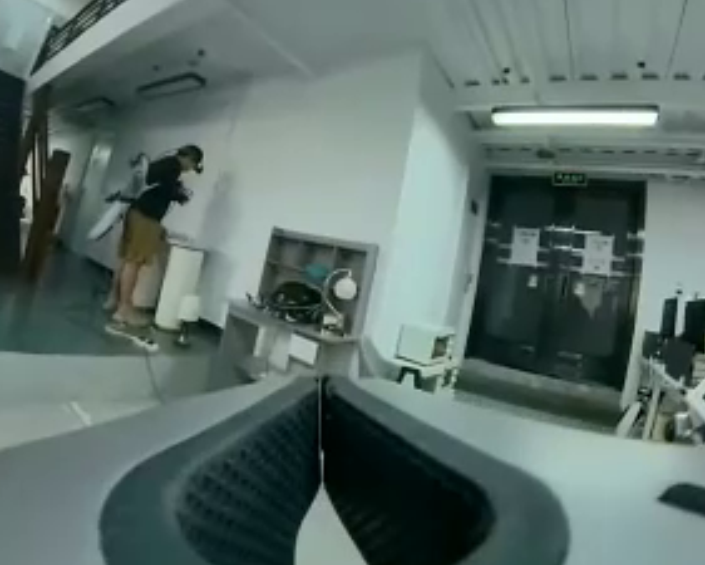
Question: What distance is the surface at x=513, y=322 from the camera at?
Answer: about 16.2 feet

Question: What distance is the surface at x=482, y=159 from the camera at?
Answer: about 15.0 feet

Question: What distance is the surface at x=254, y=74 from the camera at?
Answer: about 12.1 feet

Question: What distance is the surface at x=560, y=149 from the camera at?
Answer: about 14.0 feet

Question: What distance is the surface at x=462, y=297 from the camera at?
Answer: about 16.0 feet

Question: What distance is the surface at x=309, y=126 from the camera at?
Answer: about 10.5 feet

